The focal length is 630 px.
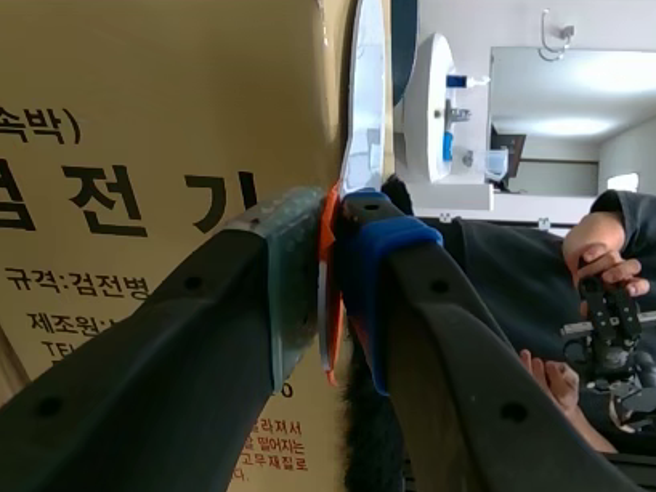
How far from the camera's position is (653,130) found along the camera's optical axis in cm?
274.3

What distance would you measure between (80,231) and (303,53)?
0.074 meters

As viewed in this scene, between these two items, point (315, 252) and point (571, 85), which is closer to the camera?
point (315, 252)

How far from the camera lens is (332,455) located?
0.192m

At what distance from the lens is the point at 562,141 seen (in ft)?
9.615

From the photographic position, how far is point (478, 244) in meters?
1.010

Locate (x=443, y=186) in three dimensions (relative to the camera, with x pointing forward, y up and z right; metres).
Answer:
(2.388, 0.230, 0.445)

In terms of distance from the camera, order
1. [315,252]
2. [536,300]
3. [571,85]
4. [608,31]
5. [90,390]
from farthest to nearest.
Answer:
1. [571,85]
2. [608,31]
3. [536,300]
4. [315,252]
5. [90,390]

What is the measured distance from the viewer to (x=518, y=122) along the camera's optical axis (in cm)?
296.4

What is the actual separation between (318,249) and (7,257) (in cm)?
9.7

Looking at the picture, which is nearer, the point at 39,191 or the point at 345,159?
the point at 345,159

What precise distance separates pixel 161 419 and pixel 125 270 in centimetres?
9.4

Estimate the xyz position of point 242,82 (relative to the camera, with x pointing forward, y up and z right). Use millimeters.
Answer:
(119, 31, -16)

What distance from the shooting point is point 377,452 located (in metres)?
0.182

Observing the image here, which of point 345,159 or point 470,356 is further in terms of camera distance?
point 345,159

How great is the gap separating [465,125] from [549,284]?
63.12 inches

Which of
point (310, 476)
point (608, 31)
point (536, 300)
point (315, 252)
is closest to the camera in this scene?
point (315, 252)

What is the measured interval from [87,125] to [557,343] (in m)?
0.907

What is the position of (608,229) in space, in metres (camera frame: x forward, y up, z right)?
(0.913, 0.023, 0.424)

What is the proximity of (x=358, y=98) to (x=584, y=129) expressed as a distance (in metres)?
3.102

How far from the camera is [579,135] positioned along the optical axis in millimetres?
2937

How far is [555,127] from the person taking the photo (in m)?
2.952

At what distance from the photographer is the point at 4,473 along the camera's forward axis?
56 millimetres
